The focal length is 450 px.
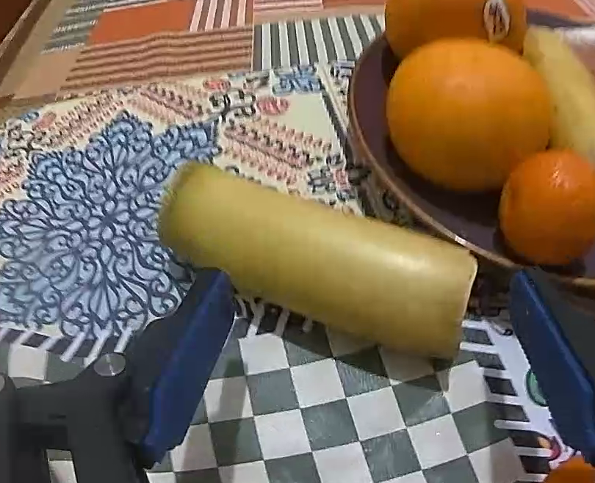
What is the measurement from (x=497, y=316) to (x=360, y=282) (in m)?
0.06

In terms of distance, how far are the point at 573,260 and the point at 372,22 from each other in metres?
0.58

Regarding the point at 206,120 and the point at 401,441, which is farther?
the point at 206,120

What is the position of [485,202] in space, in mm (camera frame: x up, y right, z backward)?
(13, 71, -161)

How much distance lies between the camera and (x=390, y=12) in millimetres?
184

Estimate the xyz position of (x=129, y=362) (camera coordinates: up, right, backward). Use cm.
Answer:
(-2.5, -3.4, -8.4)

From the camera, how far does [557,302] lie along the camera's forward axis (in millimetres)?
92

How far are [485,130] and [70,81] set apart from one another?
612 millimetres

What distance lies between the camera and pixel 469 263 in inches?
4.90

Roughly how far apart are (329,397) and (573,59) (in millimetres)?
177

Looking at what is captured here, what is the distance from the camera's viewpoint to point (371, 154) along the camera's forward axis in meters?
0.17

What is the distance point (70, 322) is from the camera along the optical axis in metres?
0.16

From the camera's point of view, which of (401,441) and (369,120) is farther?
(369,120)

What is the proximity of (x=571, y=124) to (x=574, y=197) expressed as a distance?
0.05 metres

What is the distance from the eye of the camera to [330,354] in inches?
5.89

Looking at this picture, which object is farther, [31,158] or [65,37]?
[65,37]

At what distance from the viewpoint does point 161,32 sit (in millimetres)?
616

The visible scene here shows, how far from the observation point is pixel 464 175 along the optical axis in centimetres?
14.7

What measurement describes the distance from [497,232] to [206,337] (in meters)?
0.11

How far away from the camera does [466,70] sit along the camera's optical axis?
14.0cm

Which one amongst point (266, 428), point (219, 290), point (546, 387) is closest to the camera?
point (546, 387)

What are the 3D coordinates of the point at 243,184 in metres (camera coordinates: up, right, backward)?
(0.019, -0.018, -0.152)

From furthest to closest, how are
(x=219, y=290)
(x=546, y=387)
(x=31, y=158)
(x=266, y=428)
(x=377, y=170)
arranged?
(x=31, y=158) > (x=377, y=170) > (x=266, y=428) > (x=219, y=290) > (x=546, y=387)
